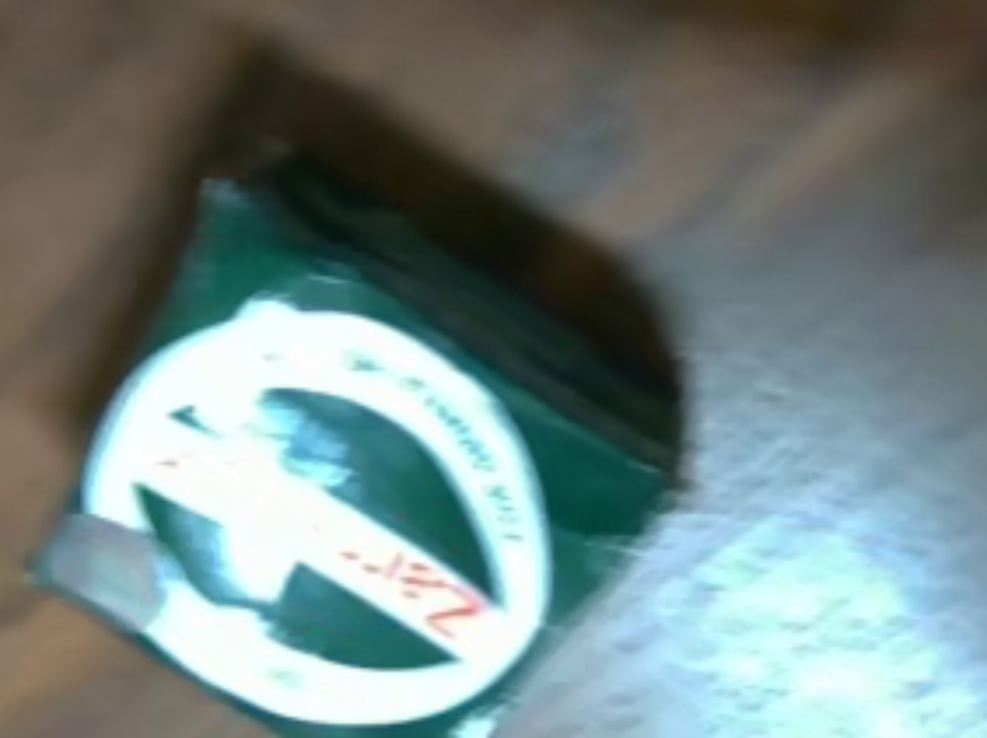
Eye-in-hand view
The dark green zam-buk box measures 5.9 cm across.
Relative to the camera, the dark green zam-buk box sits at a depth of 13.3 cm.
